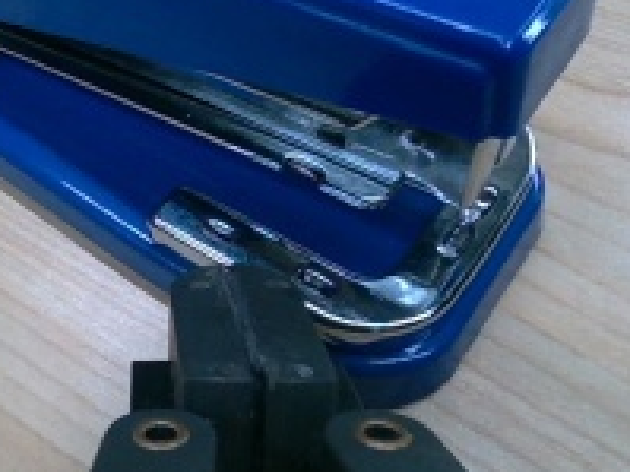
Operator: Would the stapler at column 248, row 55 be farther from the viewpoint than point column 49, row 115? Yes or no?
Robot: no
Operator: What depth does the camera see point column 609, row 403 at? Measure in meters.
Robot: roughly 0.111 m
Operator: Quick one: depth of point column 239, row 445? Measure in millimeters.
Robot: roughly 75 mm
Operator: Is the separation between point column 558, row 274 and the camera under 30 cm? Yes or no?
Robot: yes
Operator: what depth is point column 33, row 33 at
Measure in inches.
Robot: roughly 5.0 in
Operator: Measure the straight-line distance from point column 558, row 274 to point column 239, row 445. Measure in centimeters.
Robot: roughly 7.1 cm
